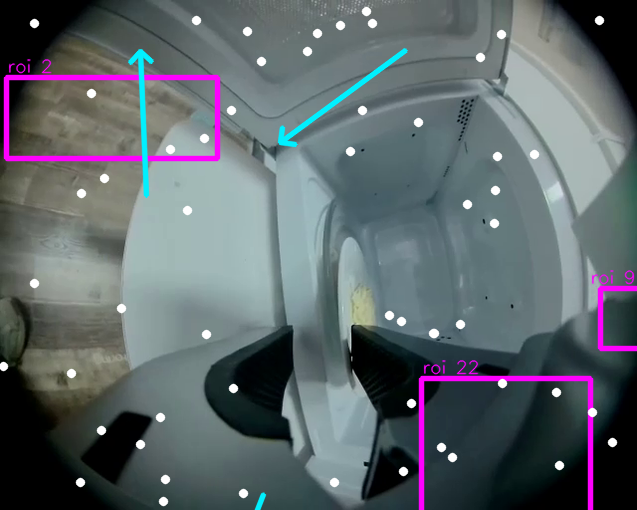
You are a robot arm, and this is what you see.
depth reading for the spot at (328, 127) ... 107 millimetres.
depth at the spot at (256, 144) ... 119 millimetres.
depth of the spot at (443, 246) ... 272 millimetres.
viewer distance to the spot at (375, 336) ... 70 millimetres.
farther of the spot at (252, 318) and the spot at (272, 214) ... The spot at (272, 214).
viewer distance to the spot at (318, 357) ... 99 millimetres.
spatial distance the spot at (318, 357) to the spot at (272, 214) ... 131 millimetres.
